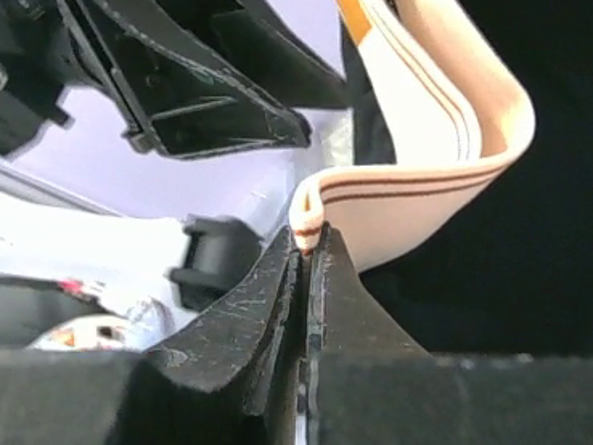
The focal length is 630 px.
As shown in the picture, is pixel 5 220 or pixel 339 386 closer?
pixel 339 386

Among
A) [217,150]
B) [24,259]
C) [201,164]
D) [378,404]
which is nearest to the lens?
[378,404]

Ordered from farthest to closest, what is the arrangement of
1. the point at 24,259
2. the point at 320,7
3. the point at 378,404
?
the point at 320,7, the point at 24,259, the point at 378,404

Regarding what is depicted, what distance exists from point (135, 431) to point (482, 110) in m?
0.15

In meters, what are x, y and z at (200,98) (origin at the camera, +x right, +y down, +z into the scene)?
(-0.043, -0.055, 0.281)

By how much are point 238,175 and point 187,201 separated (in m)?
0.09

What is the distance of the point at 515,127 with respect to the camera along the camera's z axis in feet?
0.53

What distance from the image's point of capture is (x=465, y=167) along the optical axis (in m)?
0.14

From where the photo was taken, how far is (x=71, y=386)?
35mm

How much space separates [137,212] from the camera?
91.0 centimetres

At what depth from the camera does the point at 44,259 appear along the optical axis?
555 millimetres

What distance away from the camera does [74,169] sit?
818mm

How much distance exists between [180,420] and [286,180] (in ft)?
2.67

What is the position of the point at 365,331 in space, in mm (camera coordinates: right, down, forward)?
(9, 14, 85)

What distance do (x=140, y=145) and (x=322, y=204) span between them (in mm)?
189

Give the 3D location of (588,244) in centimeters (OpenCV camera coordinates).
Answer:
(11.0, 0.9, 23.3)

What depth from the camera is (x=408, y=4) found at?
6.70 inches

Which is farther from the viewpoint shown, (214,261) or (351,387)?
(214,261)

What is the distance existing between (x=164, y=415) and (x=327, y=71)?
9.55 inches

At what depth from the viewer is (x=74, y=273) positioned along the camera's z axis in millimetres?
563

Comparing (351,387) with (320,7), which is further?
(320,7)

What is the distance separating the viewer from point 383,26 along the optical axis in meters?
0.17

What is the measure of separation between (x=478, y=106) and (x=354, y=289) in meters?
0.09
